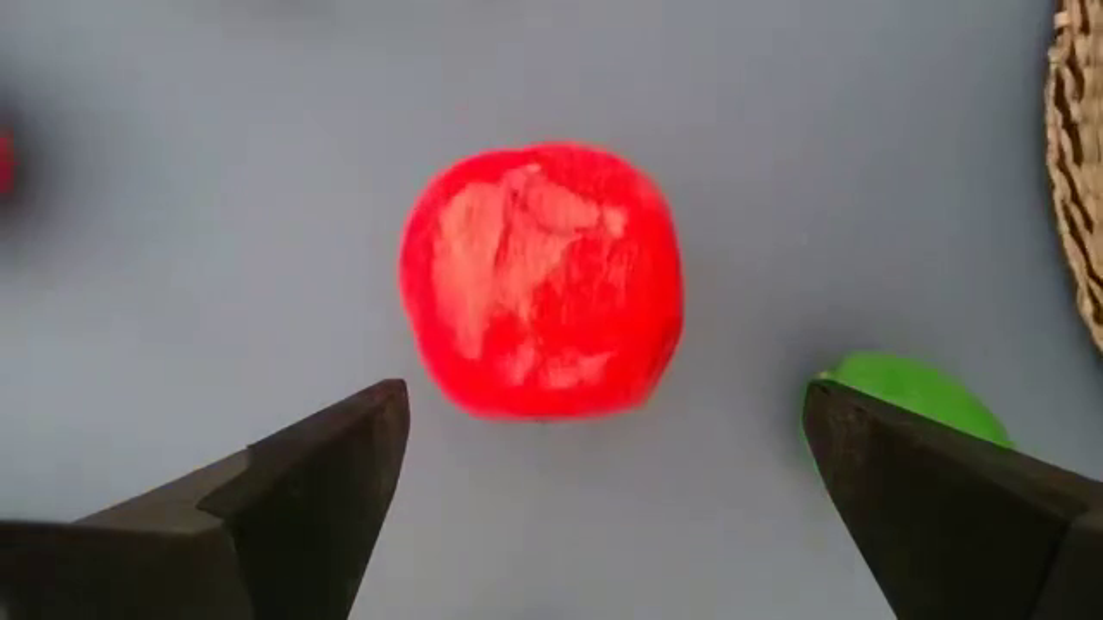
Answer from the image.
Tell me the width of the red apple at column 543, row 281 in the real world. [centimetres] Digits only.
Answer:
6.9
What's the distance to the red apple at column 543, row 281 from the camera position, in centimetres? Digits only.
Answer:
12.5
How far does the small green lime at column 905, row 388 lie from the point of view of this shot, in centimetres? Digits only.
Answer:
16.2
How far do you reckon the red apple at column 543, row 281 is from the small green lime at column 905, row 388, in centimetres? Digits only.
Answer:
11.5
